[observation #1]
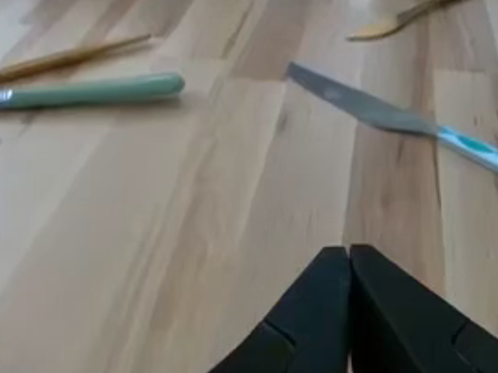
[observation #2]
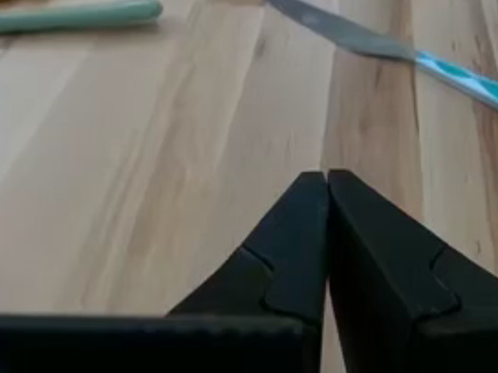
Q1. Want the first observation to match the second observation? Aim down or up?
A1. down

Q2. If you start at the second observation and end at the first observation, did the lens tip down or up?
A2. up

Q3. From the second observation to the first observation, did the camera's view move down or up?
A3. up

